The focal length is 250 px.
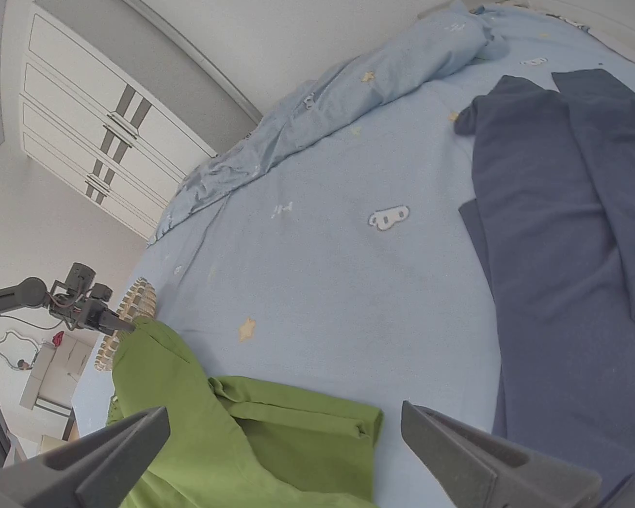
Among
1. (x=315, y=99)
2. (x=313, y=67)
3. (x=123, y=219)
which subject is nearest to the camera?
(x=315, y=99)

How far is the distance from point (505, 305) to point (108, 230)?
3.017 m

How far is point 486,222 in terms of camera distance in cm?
21.4

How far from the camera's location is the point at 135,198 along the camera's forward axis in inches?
67.52

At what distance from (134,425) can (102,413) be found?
740mm

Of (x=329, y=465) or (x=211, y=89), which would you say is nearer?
(x=329, y=465)

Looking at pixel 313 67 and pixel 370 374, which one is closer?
pixel 370 374

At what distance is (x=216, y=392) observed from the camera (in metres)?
0.249

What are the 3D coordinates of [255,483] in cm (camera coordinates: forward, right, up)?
(15.0, -4.4, -18.6)

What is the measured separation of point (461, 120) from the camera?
304mm

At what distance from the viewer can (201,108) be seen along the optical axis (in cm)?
128.2

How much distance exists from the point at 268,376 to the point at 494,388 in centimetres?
21.4

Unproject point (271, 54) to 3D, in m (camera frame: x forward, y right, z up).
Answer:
(1.268, -0.226, 1.186)

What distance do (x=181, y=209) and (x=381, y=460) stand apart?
1.075 metres

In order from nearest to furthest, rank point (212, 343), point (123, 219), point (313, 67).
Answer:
point (212, 343), point (313, 67), point (123, 219)

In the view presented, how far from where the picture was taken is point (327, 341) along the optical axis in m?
0.242

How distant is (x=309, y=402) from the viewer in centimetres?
18.9

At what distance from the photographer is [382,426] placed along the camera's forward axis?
161 millimetres

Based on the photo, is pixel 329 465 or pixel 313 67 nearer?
pixel 329 465

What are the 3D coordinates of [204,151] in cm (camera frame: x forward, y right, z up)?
(131.9, -63.1, 60.9)

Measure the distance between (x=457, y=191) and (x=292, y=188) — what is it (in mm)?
320

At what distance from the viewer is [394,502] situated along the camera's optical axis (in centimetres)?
12.0

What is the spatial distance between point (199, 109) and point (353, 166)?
132.1 cm
